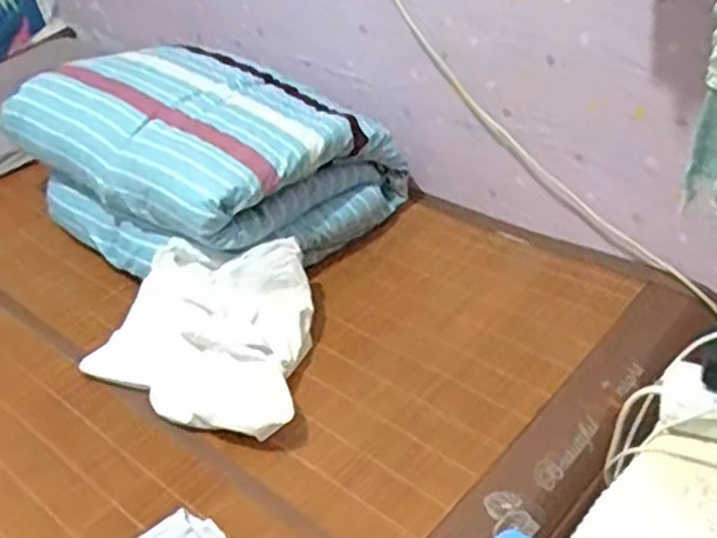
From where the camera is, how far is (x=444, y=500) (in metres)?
1.081

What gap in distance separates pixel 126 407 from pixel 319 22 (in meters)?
0.936

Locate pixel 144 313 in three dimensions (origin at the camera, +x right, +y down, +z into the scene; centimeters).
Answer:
(-35.7, 7.5, 131.5)

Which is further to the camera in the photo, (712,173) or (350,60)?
(350,60)

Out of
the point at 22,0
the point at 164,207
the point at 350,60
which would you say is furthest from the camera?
the point at 22,0

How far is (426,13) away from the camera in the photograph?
145.8 cm

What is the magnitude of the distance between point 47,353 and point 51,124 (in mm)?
430

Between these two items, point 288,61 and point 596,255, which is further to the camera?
point 288,61

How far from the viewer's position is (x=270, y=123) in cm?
139.5

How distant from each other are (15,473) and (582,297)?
970 millimetres

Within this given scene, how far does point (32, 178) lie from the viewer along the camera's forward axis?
1856mm

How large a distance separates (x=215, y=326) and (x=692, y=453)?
758 mm

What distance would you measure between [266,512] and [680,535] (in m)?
0.598

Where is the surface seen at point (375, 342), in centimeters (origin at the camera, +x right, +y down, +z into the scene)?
(2.9, 12.5, 136.0)

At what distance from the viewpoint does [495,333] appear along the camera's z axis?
4.441 ft

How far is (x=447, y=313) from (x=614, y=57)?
1.642ft

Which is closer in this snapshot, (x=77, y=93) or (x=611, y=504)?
(x=611, y=504)

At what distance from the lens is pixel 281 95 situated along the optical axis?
148.7 centimetres

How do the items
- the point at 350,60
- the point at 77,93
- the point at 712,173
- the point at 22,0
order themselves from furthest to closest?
1. the point at 22,0
2. the point at 350,60
3. the point at 77,93
4. the point at 712,173

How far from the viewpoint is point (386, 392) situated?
1.260 meters

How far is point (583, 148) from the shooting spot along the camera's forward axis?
4.602ft

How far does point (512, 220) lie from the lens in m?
1.594

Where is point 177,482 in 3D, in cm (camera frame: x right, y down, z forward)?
(-26.3, 30.9, 114.8)
